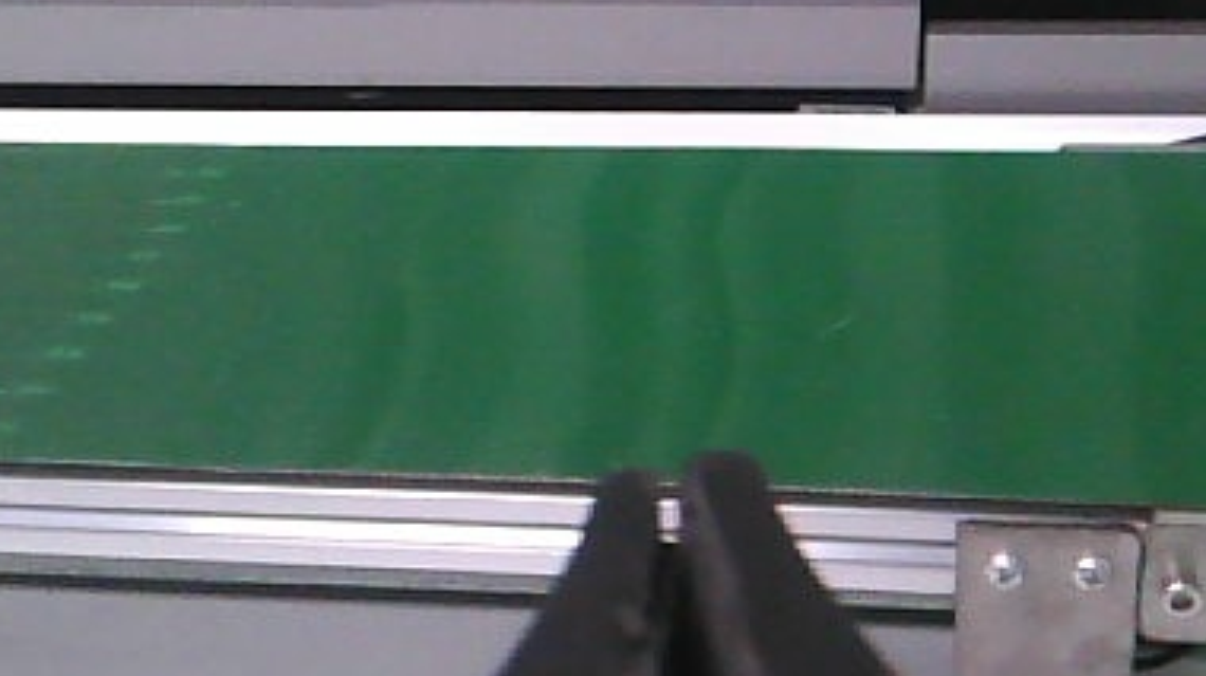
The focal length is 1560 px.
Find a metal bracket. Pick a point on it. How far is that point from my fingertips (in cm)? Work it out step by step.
Where the fingertips would meet: at (702, 586), depth ≈ 11.7 cm
Metal bracket: at (1052, 652), depth ≈ 30.2 cm
Ahead = object depth − fingertip depth = 30.2 − 11.7 = 18.5 cm
Right of the fingertips ≈ 7.2 cm
Down from the fingertips ≈ 6.3 cm
Straight-line distance = √(ahead² + right² + down²) = √(18.5² + 7.2² + 6.3²) = 20.8 cm
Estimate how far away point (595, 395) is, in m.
0.332
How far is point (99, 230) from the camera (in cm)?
40.7
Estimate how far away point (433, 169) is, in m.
0.429
